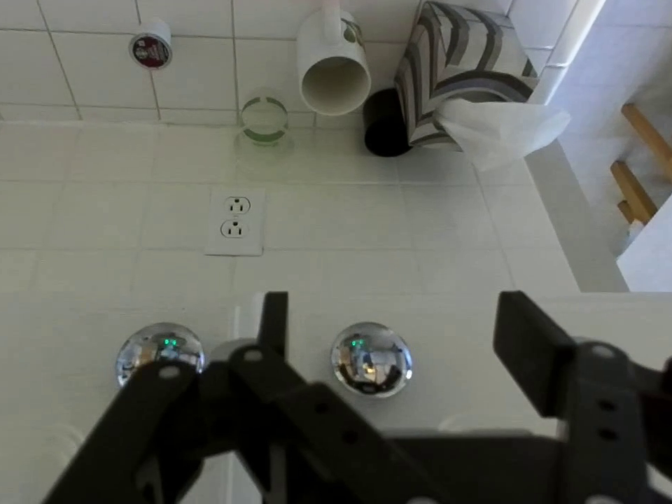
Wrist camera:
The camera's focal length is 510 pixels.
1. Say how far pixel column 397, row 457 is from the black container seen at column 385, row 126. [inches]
25.2 in
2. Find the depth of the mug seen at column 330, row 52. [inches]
21.7 in
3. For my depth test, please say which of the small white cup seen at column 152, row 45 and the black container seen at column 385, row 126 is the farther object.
the black container
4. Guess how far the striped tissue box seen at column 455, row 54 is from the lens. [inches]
21.8 in
